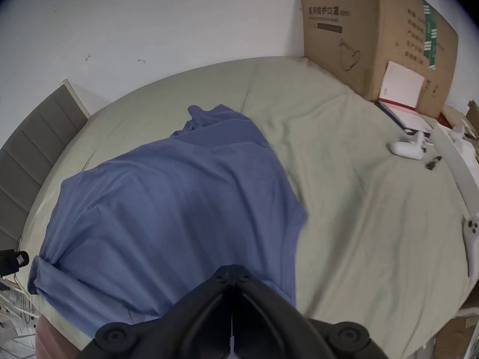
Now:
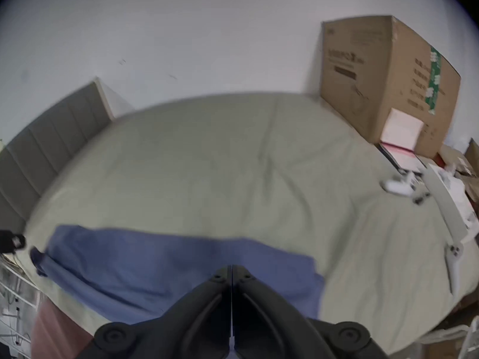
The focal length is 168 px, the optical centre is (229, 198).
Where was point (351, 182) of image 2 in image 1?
[352, 145]
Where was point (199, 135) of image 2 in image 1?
[169, 114]
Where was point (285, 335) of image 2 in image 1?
on the gripper
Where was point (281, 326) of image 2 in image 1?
on the gripper
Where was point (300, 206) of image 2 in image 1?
[290, 181]
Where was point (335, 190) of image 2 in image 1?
[334, 155]
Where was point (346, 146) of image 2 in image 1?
[340, 104]
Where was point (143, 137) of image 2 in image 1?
[115, 128]
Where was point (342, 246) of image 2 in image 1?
[348, 231]
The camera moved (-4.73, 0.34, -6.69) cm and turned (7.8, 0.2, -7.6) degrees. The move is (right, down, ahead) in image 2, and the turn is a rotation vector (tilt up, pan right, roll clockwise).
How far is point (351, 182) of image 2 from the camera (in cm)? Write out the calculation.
Same point in image 1: (352, 145)
Lens distortion: too large to triangulate
Depth ≈ 33.5 cm
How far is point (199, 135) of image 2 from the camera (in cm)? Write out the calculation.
Same point in image 1: (169, 114)
Lens distortion: too large to triangulate
Depth ≈ 54.1 cm
